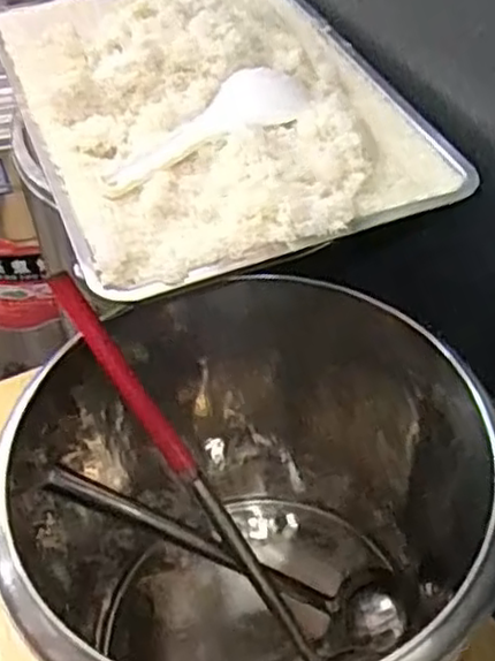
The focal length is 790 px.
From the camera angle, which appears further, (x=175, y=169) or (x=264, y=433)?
(x=264, y=433)

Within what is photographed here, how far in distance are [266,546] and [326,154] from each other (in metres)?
0.630

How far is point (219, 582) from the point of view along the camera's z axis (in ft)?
3.868

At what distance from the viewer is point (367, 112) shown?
839mm

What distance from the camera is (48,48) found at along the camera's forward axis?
3.091 ft

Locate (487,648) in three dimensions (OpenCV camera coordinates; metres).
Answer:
(0.286, 0.379, 0.945)

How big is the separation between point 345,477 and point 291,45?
0.593m

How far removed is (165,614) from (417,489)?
41.4cm

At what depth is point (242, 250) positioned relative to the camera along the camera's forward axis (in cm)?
71.8

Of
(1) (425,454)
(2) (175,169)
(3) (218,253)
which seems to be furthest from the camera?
(1) (425,454)

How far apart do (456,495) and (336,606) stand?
0.756ft

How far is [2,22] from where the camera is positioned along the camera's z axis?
3.403ft

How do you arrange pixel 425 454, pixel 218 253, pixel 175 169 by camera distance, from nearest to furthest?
1. pixel 218 253
2. pixel 175 169
3. pixel 425 454

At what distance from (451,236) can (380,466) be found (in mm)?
457

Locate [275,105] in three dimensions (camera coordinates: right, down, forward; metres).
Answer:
(0.030, -0.238, 0.829)

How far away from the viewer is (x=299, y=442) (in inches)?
44.17

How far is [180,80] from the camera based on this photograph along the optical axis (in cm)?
85.4

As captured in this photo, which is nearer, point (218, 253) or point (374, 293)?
point (218, 253)

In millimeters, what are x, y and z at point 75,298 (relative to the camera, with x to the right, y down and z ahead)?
(-164, -31, 757)

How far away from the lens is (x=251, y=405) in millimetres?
1098

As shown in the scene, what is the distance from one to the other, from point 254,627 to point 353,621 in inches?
9.14

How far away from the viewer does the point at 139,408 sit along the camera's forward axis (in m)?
0.826
